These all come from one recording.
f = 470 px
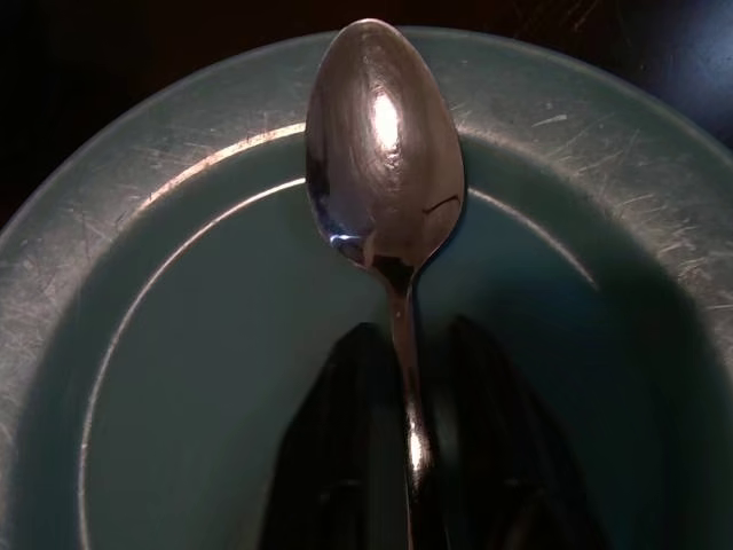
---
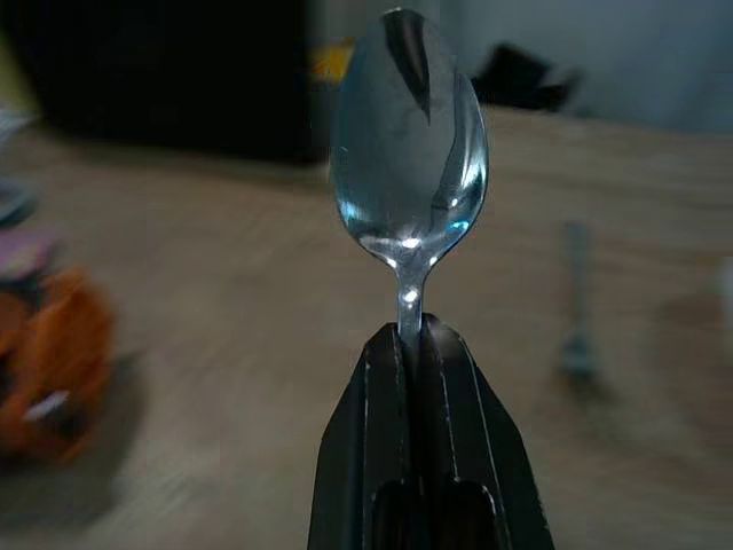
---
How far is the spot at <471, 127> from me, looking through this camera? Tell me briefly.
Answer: Estimated at 11.7 centimeters.
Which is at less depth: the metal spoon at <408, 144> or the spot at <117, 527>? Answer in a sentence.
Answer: The metal spoon at <408, 144> sits closer.
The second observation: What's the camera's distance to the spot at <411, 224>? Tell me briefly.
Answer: About 11.6 centimeters from the camera.
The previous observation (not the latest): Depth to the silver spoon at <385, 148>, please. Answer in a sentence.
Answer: The depth is 10.1 centimeters.
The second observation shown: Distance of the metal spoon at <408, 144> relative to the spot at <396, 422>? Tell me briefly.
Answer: 7.0 centimeters or so.
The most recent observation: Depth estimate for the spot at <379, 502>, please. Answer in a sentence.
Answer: The depth is 6.2 centimeters.
